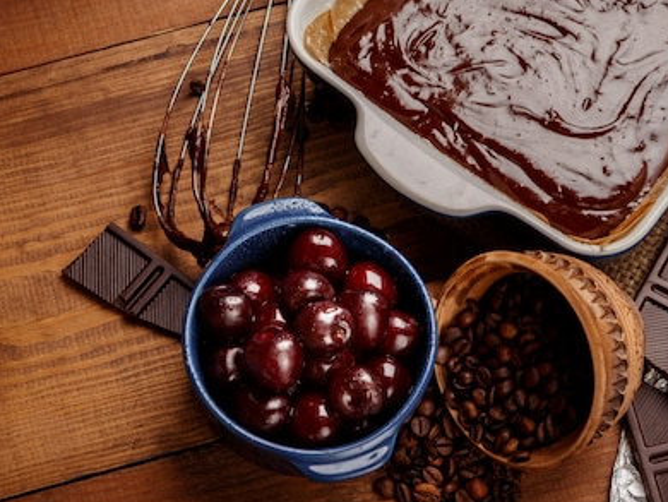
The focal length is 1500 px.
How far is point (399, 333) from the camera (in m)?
0.655
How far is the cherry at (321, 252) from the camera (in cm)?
66.5
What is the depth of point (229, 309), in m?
0.645
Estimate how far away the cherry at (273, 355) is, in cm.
62.8
